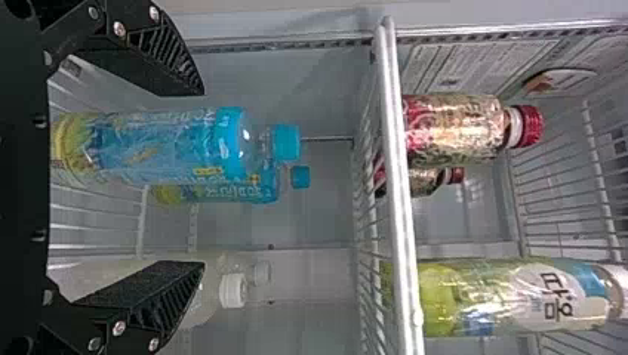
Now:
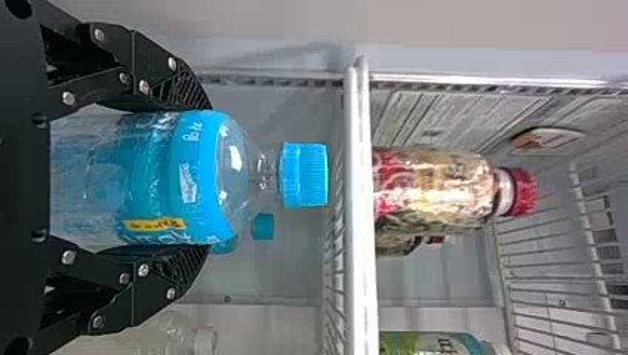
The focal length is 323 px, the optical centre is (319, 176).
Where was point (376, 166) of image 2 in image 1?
[405, 109]
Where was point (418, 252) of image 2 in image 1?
[439, 192]
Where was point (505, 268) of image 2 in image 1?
[521, 206]
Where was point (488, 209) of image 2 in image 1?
[499, 140]
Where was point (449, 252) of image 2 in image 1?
[468, 190]
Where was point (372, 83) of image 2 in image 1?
[398, 39]
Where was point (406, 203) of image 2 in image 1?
[431, 139]
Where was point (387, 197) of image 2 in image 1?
[414, 135]
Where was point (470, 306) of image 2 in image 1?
[488, 242]
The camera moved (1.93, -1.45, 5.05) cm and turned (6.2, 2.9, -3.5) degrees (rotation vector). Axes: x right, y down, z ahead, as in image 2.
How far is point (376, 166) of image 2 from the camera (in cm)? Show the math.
Same point in image 1: (405, 109)
Lens distortion: small
Corrected for the turn = (405, 109) rotated by (-6.2, -2.9, 3.5) degrees = (389, 150)
Shift in y = 150 - 166 = -16 px
Pixels from centre = 150 - 176 = -26 px
Depth = (focal length * move down - pixels from centre * move ahead) / shift = (323 * (-1.45) - (-26) * 5.05) / (-16) = (-468.35 - (-131.3)) / (-16) = -337.05 / (-16) = 21.1 cm
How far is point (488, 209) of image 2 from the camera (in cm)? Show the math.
Same point in image 1: (499, 140)
Lens distortion: small
Corrected for the turn = (499, 140) rotated by (-6.2, -2.9, 3.5) degrees = (478, 186)
Shift in y = 186 - 209 = -23 px
Pixels from centre = 186 - 176 = 10 px
Depth = (focal length * move down - pixels from centre * move ahead) / shift = (323 * (-1.45) - 10 * 5.05) / (-23) = (-468.35 - 50.5) / (-23) = -518.85 / (-23) = 22.6 cm
